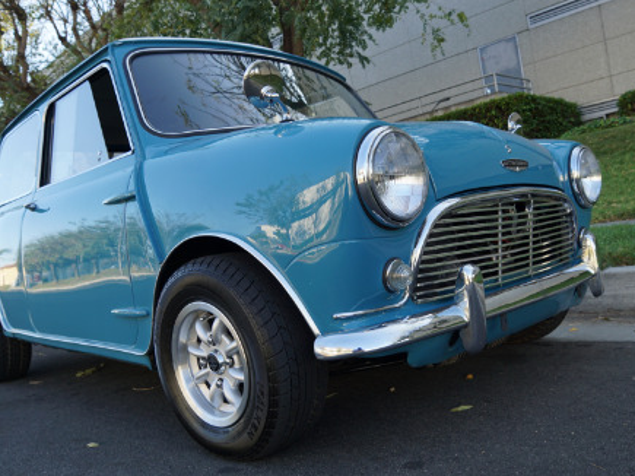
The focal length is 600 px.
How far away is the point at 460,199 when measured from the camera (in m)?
2.19

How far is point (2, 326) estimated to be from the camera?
4.36 m

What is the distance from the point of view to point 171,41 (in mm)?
3064

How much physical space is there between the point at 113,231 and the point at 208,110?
2.35 ft

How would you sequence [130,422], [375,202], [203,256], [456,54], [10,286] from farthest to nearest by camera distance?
[456,54]
[10,286]
[130,422]
[203,256]
[375,202]

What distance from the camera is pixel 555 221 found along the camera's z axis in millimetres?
2723

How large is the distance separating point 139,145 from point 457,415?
5.99ft

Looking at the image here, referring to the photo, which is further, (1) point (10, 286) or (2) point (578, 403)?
(1) point (10, 286)

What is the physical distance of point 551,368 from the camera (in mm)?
2980

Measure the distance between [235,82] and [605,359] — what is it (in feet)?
7.72

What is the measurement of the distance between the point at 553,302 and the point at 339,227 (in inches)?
45.6

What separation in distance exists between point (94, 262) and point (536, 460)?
2.18 m

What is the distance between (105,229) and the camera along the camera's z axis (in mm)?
2881

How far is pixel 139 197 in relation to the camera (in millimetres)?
2647

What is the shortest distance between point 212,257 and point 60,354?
13.8 feet

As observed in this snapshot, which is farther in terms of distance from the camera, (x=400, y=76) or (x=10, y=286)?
(x=400, y=76)

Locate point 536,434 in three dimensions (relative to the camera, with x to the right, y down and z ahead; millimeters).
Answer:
(819, 734, 2202)

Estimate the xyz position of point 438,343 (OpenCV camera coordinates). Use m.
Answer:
(0.42, 0.37, 2.08)

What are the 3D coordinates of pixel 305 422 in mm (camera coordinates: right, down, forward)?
(-41, 668, 2168)

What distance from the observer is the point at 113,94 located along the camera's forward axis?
2991mm

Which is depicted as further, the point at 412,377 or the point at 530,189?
the point at 412,377

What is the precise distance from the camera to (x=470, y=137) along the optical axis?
2451 millimetres

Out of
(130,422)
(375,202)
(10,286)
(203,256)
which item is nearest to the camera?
(375,202)
